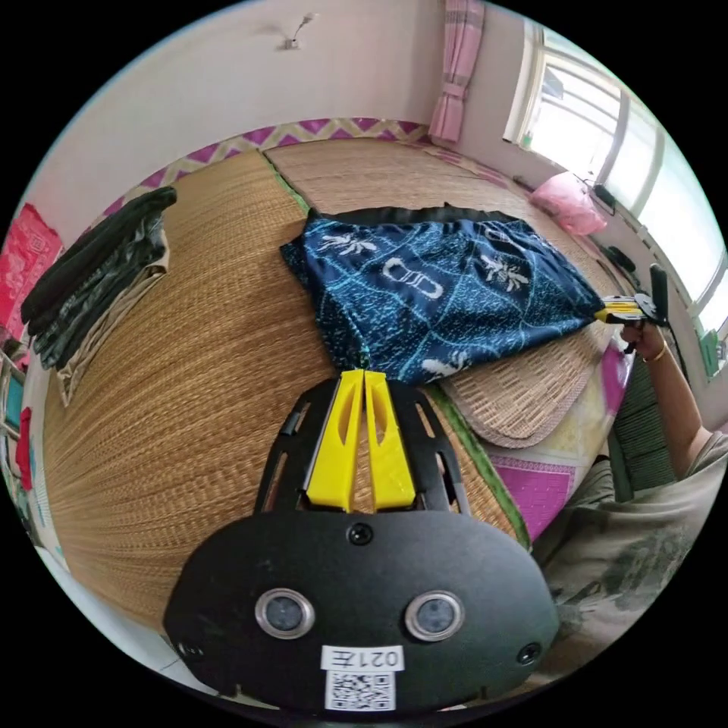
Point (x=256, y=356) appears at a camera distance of 26.9 cm.
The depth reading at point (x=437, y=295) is 31.0 cm.
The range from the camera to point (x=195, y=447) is 21.3 cm.
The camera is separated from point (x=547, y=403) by 26.5 cm.
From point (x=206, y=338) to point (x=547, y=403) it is 53.8 cm.
